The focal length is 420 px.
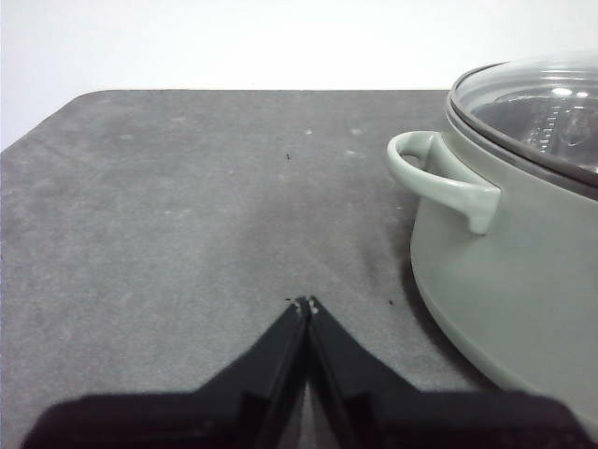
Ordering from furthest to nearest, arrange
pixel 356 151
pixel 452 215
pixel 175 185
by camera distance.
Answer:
pixel 356 151, pixel 175 185, pixel 452 215

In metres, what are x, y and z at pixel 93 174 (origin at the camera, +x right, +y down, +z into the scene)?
(-0.237, -0.057, 0.476)

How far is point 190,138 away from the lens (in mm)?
564

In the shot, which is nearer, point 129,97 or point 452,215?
point 452,215

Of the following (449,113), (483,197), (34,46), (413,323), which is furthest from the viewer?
(34,46)

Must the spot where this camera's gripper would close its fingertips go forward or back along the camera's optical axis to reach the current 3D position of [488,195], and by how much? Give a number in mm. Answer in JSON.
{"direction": "forward", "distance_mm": 61}

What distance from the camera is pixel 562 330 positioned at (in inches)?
7.24

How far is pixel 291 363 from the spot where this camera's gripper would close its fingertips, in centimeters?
3.8

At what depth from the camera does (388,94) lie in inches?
28.64

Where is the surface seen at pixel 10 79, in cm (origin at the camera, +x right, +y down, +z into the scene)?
(-50.5, -24.8, 72.5)

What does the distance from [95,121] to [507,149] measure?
599 millimetres

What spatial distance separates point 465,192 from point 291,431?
13.6 centimetres

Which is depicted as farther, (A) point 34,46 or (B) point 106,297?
(A) point 34,46

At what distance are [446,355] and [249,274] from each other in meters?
0.153

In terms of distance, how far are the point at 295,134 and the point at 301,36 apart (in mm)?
233

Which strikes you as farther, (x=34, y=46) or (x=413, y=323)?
(x=34, y=46)

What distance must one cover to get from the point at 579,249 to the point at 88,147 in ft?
1.789

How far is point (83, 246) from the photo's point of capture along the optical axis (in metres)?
0.363

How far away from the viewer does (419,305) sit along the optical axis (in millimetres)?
303

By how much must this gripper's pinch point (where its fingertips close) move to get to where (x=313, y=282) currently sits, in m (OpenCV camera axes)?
(0.006, 0.017, 0.190)

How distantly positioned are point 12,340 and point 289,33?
606 millimetres

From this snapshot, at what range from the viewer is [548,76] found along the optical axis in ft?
1.016

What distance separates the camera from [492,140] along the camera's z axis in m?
0.199

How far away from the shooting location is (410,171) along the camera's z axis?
0.675ft

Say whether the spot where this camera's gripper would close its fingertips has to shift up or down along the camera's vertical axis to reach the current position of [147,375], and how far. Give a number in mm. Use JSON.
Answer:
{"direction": "down", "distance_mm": 63}

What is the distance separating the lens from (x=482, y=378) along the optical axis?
25.0 cm

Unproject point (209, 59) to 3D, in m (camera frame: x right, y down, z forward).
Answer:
(-0.164, -0.282, 0.725)
